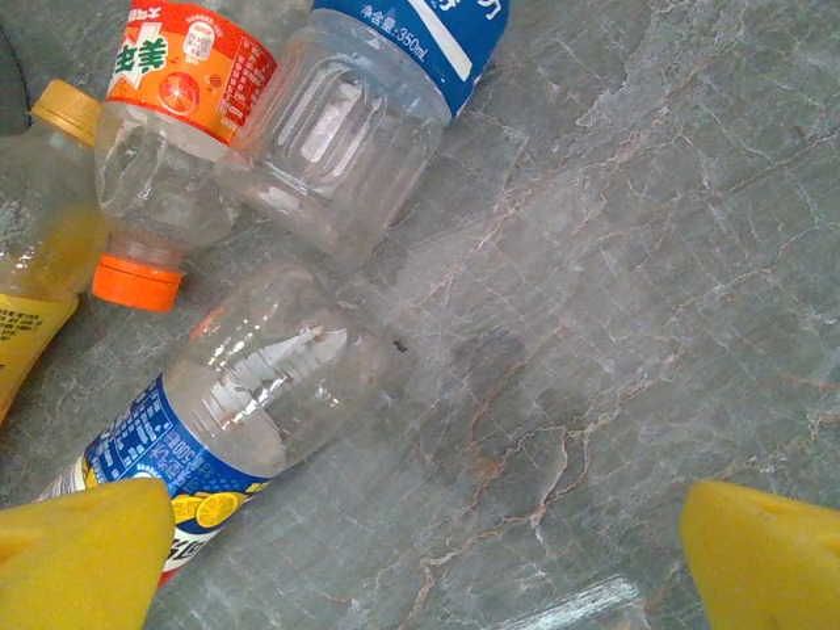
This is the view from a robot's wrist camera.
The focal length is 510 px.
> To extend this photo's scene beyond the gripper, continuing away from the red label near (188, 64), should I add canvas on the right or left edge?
right
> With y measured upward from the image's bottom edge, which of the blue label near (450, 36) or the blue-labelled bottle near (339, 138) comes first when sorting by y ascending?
the blue-labelled bottle
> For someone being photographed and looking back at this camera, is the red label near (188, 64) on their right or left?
right
